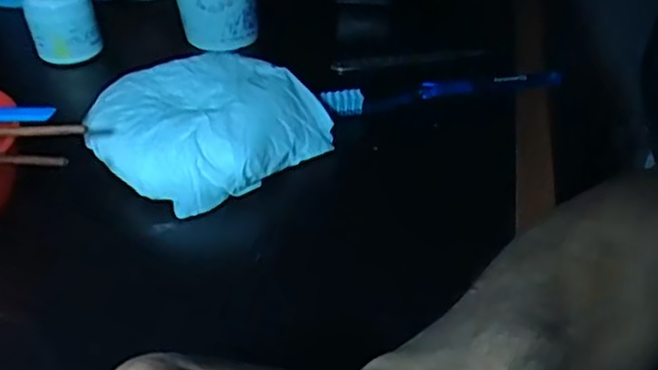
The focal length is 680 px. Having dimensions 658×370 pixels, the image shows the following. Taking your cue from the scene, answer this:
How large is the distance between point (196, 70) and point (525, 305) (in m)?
0.283

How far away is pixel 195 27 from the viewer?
0.535 meters

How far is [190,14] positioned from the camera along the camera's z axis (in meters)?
0.529

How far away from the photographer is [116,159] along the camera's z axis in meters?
0.404

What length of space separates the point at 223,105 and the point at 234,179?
0.153 feet

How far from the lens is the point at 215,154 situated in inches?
15.20

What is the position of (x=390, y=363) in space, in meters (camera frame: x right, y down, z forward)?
(0.021, 0.059, 0.226)

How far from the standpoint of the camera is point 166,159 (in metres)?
0.388

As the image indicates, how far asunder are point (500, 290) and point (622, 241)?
0.067 m

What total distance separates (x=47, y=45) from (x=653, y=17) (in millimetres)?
821

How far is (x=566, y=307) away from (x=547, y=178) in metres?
0.269

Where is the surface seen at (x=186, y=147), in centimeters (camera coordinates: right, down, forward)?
(-7.6, -2.1, 38.9)

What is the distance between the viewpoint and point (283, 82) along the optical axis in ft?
1.418

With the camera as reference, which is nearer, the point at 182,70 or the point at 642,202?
the point at 642,202

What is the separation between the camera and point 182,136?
0.392 metres

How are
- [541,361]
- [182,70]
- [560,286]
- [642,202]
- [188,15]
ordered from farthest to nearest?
1. [188,15]
2. [182,70]
3. [642,202]
4. [560,286]
5. [541,361]

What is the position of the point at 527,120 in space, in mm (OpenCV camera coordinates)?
(147, -47, 485)

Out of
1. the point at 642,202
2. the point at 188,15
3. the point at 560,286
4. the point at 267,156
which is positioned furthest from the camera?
the point at 188,15

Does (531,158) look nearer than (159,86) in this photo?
No

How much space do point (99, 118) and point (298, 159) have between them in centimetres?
11.6

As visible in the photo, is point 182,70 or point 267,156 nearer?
point 267,156

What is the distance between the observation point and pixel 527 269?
0.263m

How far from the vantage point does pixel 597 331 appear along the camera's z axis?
0.810ft
